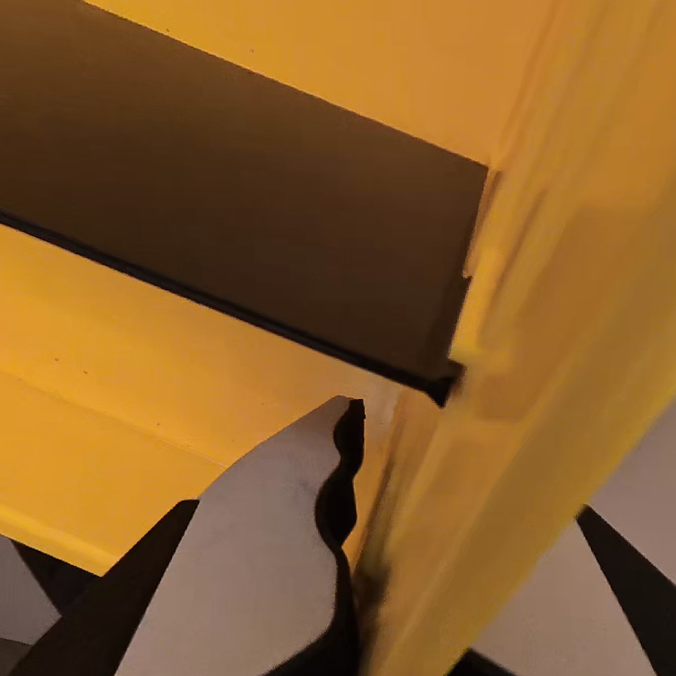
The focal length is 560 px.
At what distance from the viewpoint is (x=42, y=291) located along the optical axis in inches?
7.72

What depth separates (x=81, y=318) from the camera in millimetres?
195

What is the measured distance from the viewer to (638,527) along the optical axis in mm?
178

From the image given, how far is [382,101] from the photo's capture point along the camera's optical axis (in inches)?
5.24

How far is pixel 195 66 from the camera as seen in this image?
0.136 meters

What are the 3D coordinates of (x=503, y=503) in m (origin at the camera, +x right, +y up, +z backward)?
(0.015, -0.015, -0.046)

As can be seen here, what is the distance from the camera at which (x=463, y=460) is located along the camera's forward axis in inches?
2.30

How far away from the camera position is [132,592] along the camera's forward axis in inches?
3.02

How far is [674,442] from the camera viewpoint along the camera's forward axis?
0.161 m

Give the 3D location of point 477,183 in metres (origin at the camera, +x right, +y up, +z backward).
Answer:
(0.030, 0.031, -0.123)

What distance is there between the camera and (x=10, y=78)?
0.113 metres

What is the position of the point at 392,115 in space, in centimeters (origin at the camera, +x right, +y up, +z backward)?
(1.3, 4.7, -13.4)
